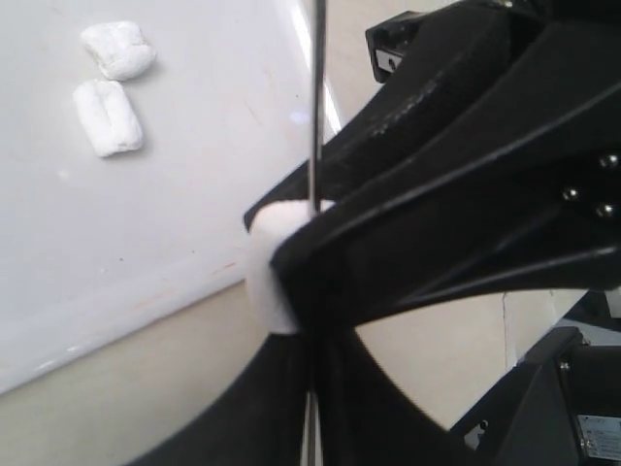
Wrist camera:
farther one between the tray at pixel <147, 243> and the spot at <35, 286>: the tray at pixel <147, 243>
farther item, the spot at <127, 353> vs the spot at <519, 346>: the spot at <519, 346>
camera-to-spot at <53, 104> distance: 168 mm
